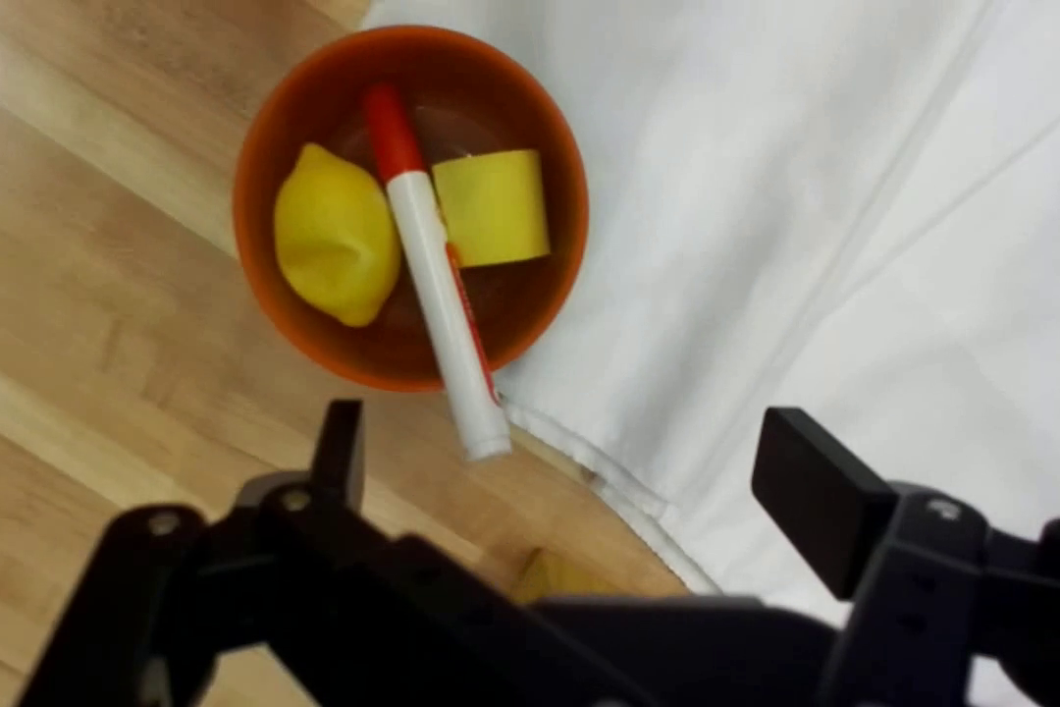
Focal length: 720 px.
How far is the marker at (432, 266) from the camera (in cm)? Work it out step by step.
Actual size ≈ 13.7 cm
Edge pixels: (376, 85), (491, 456)
Size in the image = √((491 − 376)² + (456 − 85)²) = 388 px
Depth = focal length × actual size ÷ size in the image = 720 × 13.7 ÷ 388 = 25.4 cm
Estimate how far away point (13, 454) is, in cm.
33.5
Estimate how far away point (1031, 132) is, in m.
0.285
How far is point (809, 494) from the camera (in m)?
0.138
